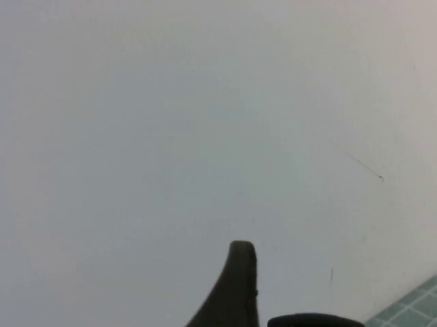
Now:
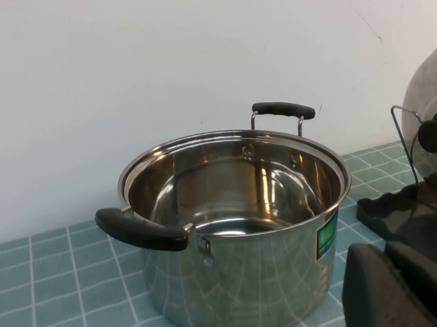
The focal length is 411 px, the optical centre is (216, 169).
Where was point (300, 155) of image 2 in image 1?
out of view
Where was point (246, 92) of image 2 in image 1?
hidden
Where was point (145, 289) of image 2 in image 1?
out of view
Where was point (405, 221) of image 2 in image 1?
out of view
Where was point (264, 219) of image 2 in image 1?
out of view
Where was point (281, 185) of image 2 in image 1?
out of view
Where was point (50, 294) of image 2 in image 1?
out of view
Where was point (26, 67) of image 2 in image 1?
out of view
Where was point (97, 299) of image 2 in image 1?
out of view
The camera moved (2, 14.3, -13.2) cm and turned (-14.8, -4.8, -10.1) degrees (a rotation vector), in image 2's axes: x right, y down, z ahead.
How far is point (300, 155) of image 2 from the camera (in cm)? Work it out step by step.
Same point in image 1: out of view, so can't triangulate
Depth by eye ≈ 51.1 cm
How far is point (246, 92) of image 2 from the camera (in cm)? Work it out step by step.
Same point in image 1: hidden, so can't triangulate
Depth by eye ≈ 65.6 cm
